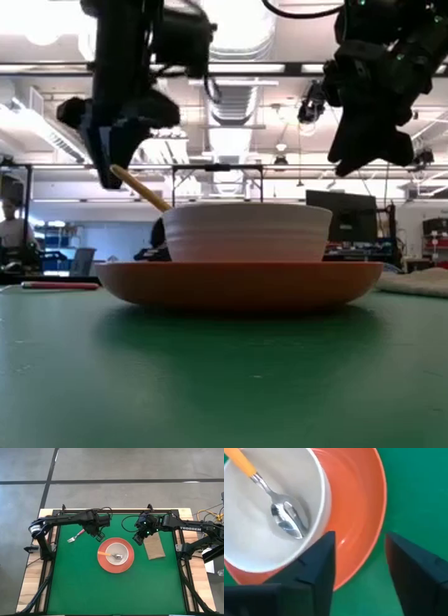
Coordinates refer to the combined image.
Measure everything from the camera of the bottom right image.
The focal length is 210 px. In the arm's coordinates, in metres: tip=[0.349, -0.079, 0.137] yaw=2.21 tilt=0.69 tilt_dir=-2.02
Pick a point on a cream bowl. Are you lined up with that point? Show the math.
Cream bowl: pixel (232, 534)
Where the gripper would land if it went straight down: (399, 549)
Offset right in the image: about -0.187 m
Offset up in the image: about 0.017 m
Image right, in the arm's axes = (cos(yaw), sin(yaw)) = (cos(2.21), sin(2.21)) = (-0.597, 0.803)
Image up, in the arm's axes = (-sin(yaw), cos(yaw)) = (-0.803, -0.597)
Move = offset right * image right + offset up * image up = -0.187 * (-0.597, 0.803) + 0.017 * (-0.803, -0.597) = (0.098, -0.160) m
Target = tip + move = (0.349, -0.079) + (0.098, -0.160) = (0.447, -0.239) m
Length of the move = sqrt(0.098^2 + (-0.160)^2) = 0.188 m
Lined up (within 0.02 m)? 0.188 >= 0.02, so no
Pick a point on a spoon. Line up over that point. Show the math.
Spoon: pixel (248, 471)
Where the gripper would land if it went straight down: (399, 549)
Offset right in the image: about -0.157 m
Offset up in the image: about 0.087 m
Image right, in the arm's axes = (cos(yaw), sin(yaw)) = (cos(2.21), sin(2.21)) = (-0.597, 0.803)
Image up, in the arm's axes = (-sin(yaw), cos(yaw)) = (-0.803, -0.597)
Move = offset right * image right + offset up * image up = -0.157 * (-0.597, 0.803) + 0.087 * (-0.803, -0.597) = (0.024, -0.178) m
Target = tip + move = (0.349, -0.079) + (0.024, -0.178) = (0.373, -0.257) m
Length of the move = sqrt(0.024^2 + (-0.178)^2) = 0.180 m
Already lined up (within 0.02 m)? 0.180 >= 0.02, so no
